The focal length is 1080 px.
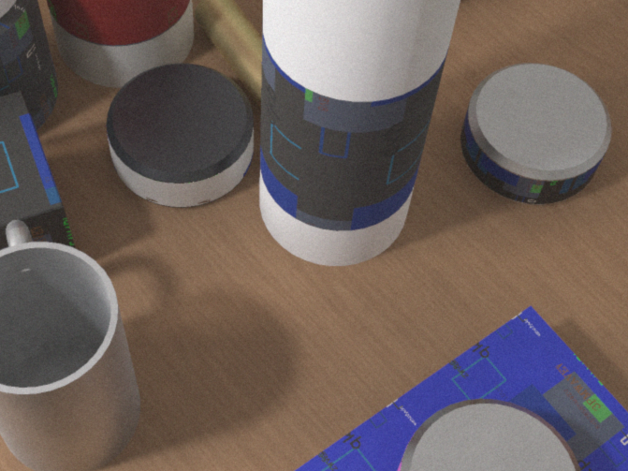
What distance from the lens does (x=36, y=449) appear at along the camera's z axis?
1.684 feet

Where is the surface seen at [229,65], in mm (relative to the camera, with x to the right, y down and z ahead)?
(-53, -106, 673)

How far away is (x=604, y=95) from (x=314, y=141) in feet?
0.843

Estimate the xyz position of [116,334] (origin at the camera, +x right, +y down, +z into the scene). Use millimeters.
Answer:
(-87, 44, 471)

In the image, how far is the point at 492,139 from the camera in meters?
0.625

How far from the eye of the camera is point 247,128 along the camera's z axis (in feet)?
2.039

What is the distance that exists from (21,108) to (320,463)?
247 mm

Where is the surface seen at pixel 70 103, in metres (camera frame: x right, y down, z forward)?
(-0.150, -0.081, 0.665)

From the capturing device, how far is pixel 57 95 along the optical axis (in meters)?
0.660

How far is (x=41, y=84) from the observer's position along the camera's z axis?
626mm

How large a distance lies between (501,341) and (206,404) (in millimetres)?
159

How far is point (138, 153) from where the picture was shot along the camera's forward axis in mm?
607

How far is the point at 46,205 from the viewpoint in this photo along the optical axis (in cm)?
55.1

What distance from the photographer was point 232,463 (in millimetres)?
556

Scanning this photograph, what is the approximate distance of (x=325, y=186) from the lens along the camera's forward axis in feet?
1.795
